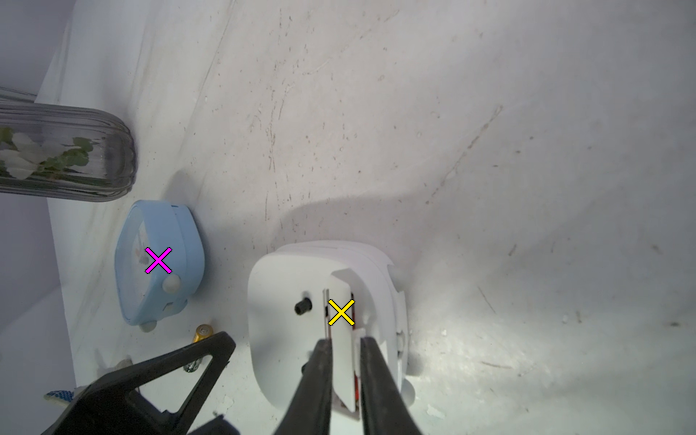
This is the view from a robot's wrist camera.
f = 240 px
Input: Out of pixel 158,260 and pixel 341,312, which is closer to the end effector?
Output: Pixel 341,312.
